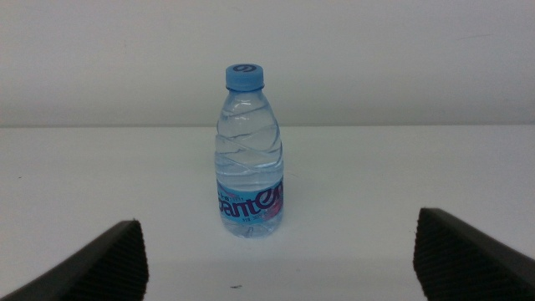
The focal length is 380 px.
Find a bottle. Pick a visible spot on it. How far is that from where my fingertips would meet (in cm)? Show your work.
Where the fingertips would meet: at (285, 254), depth ≈ 11.9 cm
Bottle: at (249, 165), depth ≈ 31.8 cm
Ahead = object depth − fingertip depth = 31.8 − 11.9 = 19.9 cm
Right of the fingertips ≈ -1.8 cm
Down from the fingertips ≈ -2.1 cm
Total distance = √(ahead² + right² + down²) = √(19.9² + (-1.8)² + (-2.1)²) = 20.1 cm
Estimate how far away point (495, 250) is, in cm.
9.1
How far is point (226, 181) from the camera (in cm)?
33.1
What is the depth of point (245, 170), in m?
0.321
